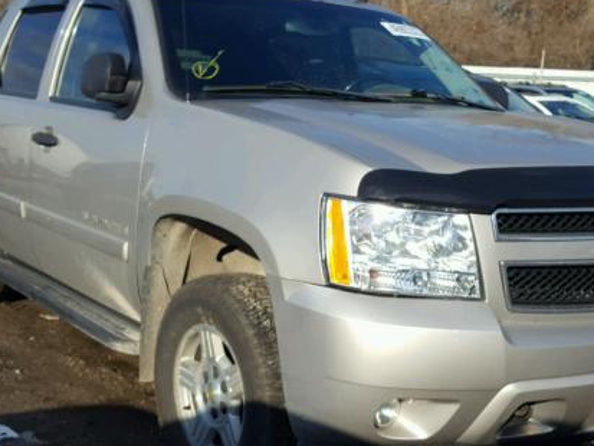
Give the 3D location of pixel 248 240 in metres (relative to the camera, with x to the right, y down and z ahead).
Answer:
(-0.16, 0.06, 2.83)

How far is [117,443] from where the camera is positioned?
3730mm

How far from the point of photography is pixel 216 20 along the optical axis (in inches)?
152

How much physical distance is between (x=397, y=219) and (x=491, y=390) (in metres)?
0.57

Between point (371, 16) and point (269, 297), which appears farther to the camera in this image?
point (371, 16)

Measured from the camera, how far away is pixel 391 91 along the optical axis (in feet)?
12.9

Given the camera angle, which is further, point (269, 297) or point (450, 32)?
point (450, 32)

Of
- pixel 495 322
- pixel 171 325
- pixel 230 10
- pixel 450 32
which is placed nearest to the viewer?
pixel 495 322

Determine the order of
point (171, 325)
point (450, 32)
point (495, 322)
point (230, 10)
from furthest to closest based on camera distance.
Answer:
point (450, 32) > point (230, 10) > point (171, 325) > point (495, 322)

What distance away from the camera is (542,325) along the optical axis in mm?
2646

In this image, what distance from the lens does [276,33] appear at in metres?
3.94

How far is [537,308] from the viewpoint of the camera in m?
2.65

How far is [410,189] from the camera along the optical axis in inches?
99.7

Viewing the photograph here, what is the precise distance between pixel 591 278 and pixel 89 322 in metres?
2.21

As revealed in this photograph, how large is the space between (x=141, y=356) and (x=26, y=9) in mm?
2470

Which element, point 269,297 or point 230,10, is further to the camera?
point 230,10

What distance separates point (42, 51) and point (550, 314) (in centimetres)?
312

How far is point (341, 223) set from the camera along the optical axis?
102 inches

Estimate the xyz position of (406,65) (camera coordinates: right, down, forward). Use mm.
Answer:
(529, -761, 4223)

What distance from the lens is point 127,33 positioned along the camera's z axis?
388 centimetres

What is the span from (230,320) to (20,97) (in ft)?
7.66

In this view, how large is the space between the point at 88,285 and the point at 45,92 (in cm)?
103

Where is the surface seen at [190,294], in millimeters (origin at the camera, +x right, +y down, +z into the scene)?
(-384, 257, 3174)
